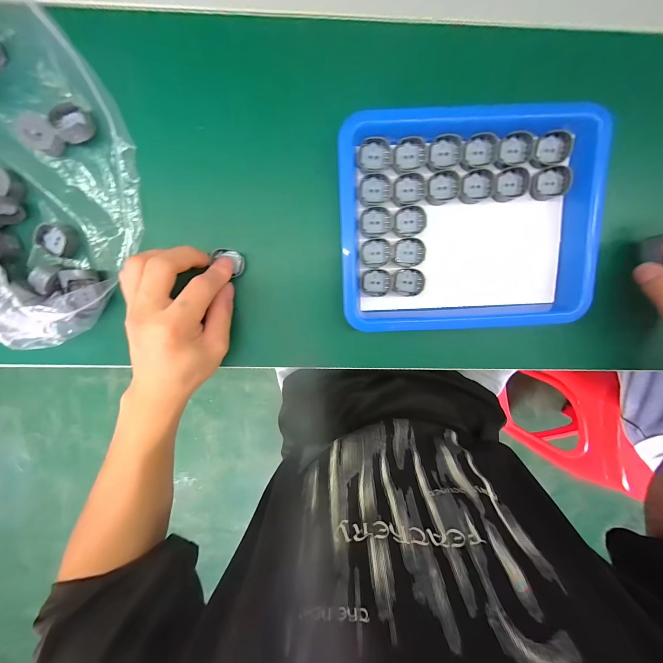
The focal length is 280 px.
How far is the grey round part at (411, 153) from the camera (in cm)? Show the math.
Opposite edges: (409, 137), (409, 172)
Actual span ≈ 2.8 cm
Apparent span = 172 - 137 = 35 px
Distance from the camera = focal length * actual span / apparent span = 280 * 2.8 / 35 = 22.4 cm
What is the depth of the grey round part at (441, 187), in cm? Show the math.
Opposite edges: (443, 171), (442, 204)
Actual span ≈ 2.8 cm
Apparent span = sqrt((443 - 442)^2 + (204 - 171)^2) = 33 px
Distance from the camera = focal length * actual span / apparent span = 280 * 2.8 / 33 = 23.8 cm
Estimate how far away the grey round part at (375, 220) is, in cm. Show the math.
Opposite edges: (359, 222), (390, 222)
Actual span ≈ 2.8 cm
Apparent span = 390 - 359 = 31 px
Distance from the camera = focal length * actual span / apparent span = 280 * 2.8 / 31 = 25.3 cm
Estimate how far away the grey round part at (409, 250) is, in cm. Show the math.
Opposite edges: (393, 252), (425, 252)
Actual span ≈ 2.9 cm
Apparent span = 425 - 393 = 32 px
Distance from the camera = focal length * actual span / apparent span = 280 * 2.9 / 32 = 25.4 cm
